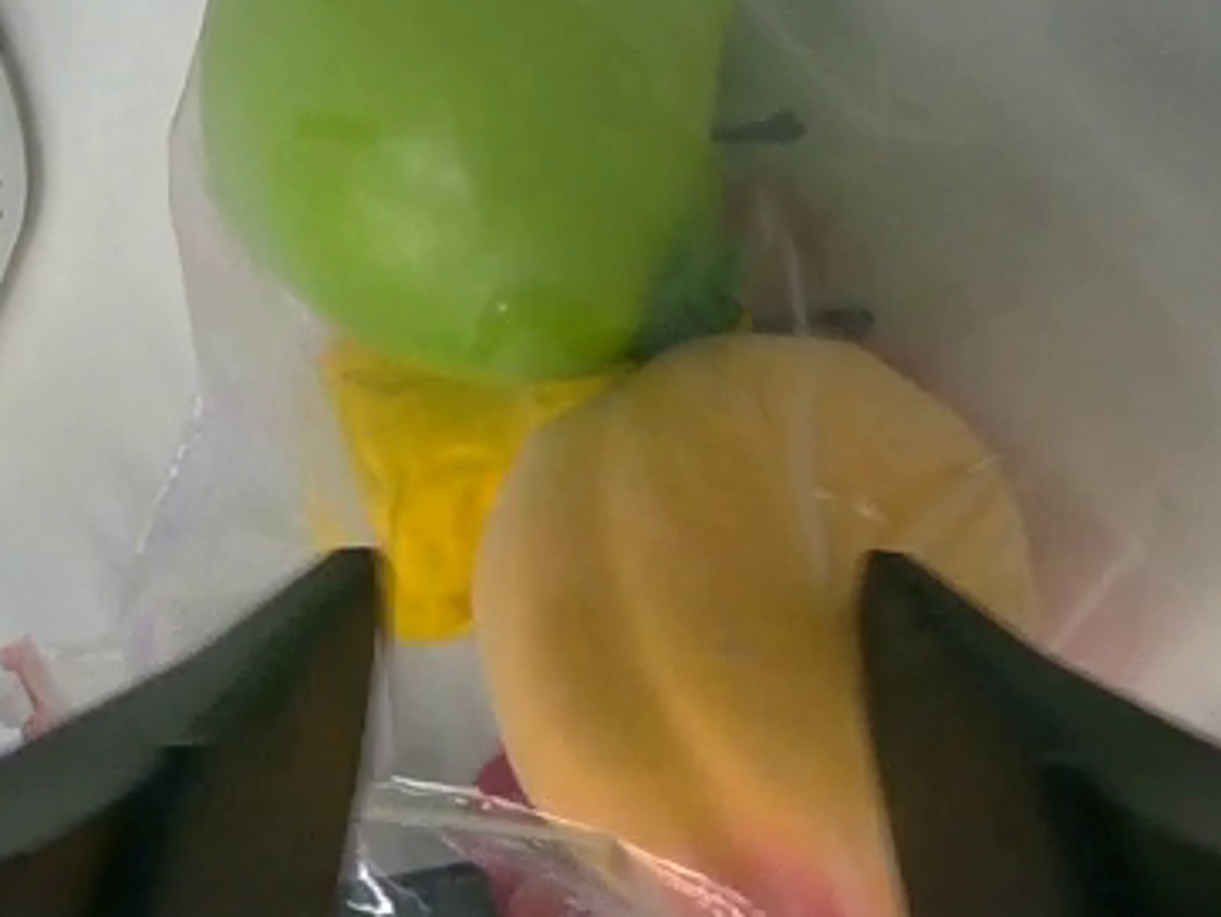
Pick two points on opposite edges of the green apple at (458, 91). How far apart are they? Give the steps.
Physical span ≈ 6.6 cm
Endpoints: (199, 69), (709, 113)
Apparent span = √((709 - 199)² + (113 - 69)²) = 512 px
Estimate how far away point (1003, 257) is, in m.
0.193
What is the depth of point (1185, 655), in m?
0.194
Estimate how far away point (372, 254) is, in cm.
15.7
